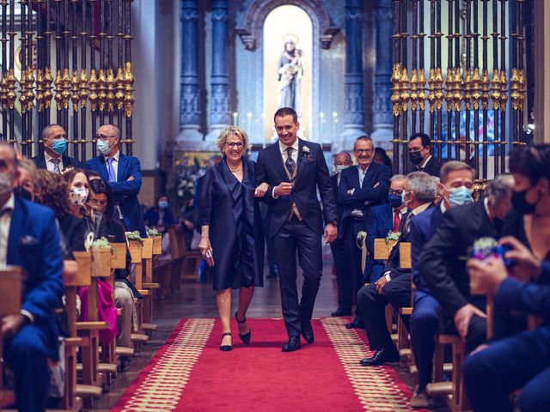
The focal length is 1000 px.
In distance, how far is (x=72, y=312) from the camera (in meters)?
5.30

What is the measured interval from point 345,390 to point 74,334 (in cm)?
175

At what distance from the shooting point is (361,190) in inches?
369

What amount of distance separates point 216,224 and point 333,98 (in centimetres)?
1133

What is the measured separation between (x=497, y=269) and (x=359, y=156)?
531cm

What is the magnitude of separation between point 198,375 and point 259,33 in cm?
1314

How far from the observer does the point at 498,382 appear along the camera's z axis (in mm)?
4105

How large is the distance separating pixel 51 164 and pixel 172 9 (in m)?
10.6

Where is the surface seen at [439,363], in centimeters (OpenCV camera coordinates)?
(92, 88, 561)

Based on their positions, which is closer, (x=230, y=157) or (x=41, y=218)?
(x=41, y=218)

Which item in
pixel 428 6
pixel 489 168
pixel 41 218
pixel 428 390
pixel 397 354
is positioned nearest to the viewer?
pixel 41 218

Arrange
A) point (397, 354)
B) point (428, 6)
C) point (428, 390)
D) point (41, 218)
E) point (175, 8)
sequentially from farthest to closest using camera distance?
point (175, 8) → point (428, 6) → point (397, 354) → point (428, 390) → point (41, 218)

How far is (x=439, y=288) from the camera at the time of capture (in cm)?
498

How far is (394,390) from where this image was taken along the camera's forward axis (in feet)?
20.2

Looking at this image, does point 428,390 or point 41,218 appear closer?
point 41,218

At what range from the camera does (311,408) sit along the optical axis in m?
5.58

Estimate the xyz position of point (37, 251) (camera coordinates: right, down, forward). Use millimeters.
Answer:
(-1065, 206, 4492)

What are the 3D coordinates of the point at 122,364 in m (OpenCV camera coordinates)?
(-1.07, 1.11, 7.00)

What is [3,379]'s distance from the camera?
453 centimetres

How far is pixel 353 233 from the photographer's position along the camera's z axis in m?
9.54

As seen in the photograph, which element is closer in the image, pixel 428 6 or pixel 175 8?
pixel 428 6

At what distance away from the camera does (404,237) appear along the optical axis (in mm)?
6941

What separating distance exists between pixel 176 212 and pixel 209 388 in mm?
11426
